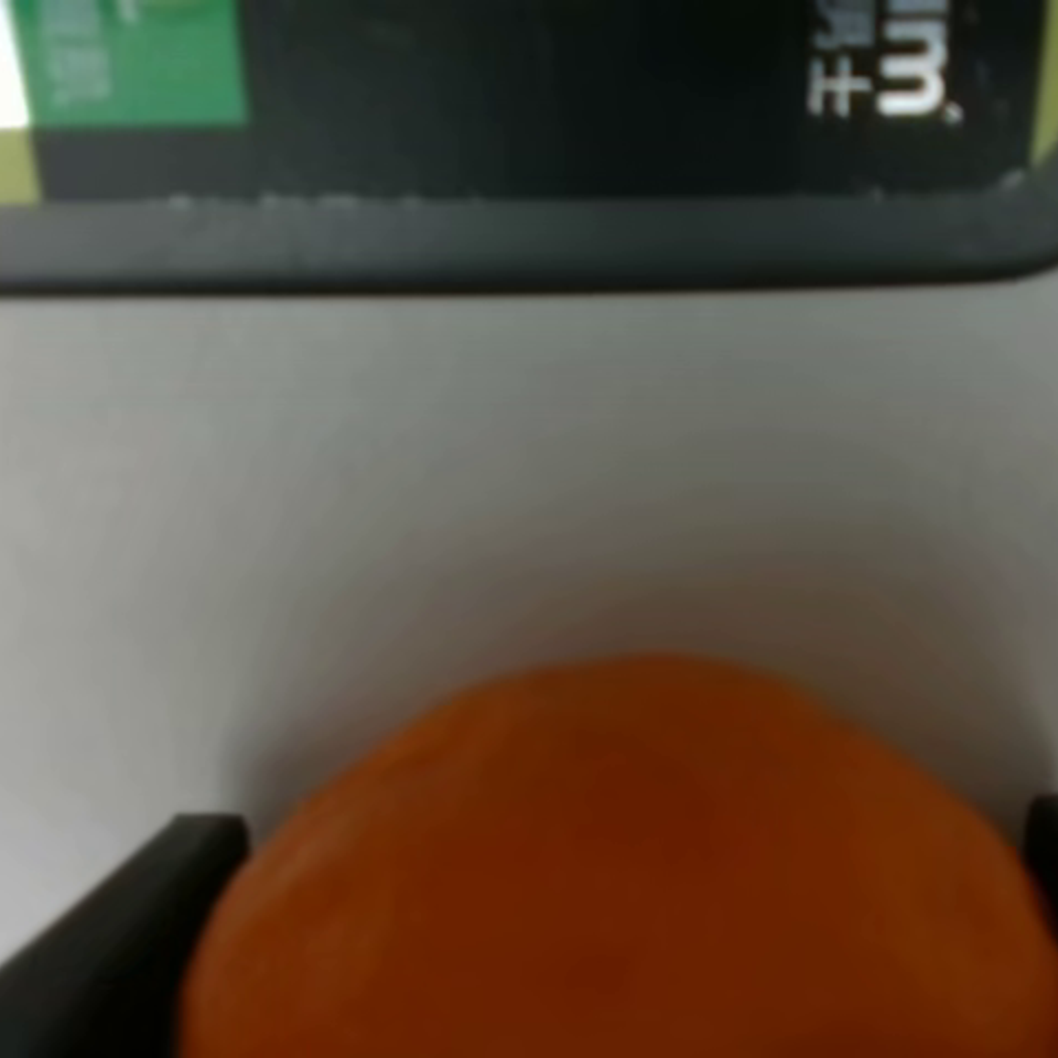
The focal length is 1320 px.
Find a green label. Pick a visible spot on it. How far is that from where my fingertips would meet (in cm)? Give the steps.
Where the fingertips would meet: at (643, 879), depth ~ 12.0 cm
Green label: at (111, 65), depth ~ 11.0 cm
Ahead = object depth - fingertip depth = 11.0 - 12.0 = -1.0 cm
Right of the fingertips ~ -4.4 cm
Down from the fingertips ~ -7.0 cm
Distance = sqrt(ahead**2 + right**2 + down**2) = sqrt((-1.0)**2 + (-4.4)**2 + (-7.0)**2) = 8.3 cm
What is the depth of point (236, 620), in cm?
12.8
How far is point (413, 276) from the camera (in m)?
0.12
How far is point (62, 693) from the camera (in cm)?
13.0
